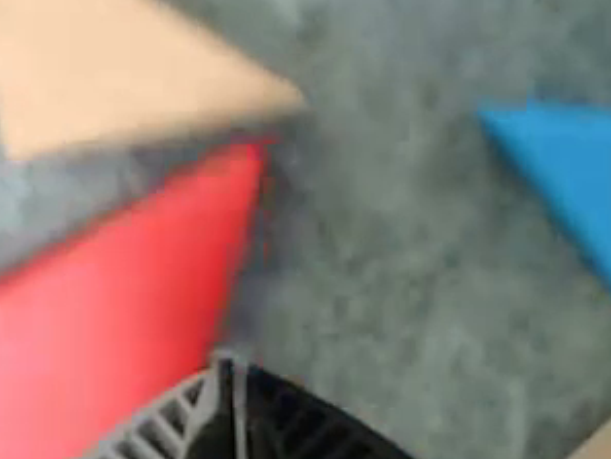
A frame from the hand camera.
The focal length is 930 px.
Query: i need the depth for the point at (64,239)
Result: About 0.125 m.
Query: i need the depth for the point at (369,44)
Result: About 0.115 m.
Query: i need the depth for the tan triangle at pixel (70,42)
Result: About 0.112 m.
Query: i need the depth for the point at (585,377)
Result: About 0.129 m.
Query: i need the depth for the point at (402,124)
Result: About 0.118 m.
Query: i need the depth for the point at (315,254)
Result: About 0.122 m.
Query: What's the camera's distance to the point at (252,243)?
Result: The point at (252,243) sits about 0.123 m away.
